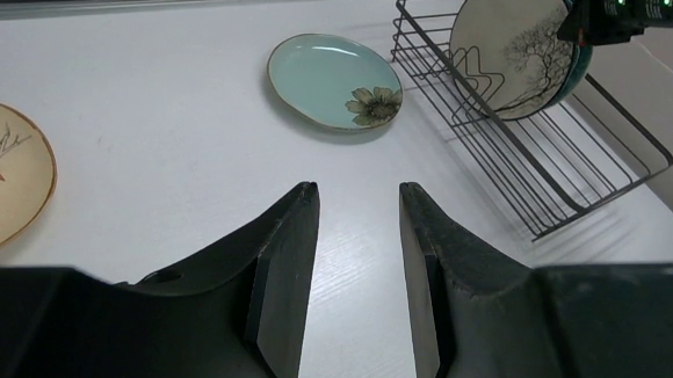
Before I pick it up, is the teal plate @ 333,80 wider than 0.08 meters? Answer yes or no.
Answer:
Yes.
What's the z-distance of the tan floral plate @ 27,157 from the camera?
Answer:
0.434 meters.
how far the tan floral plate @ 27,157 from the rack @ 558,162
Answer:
0.700 meters.
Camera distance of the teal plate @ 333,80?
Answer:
0.673 meters.
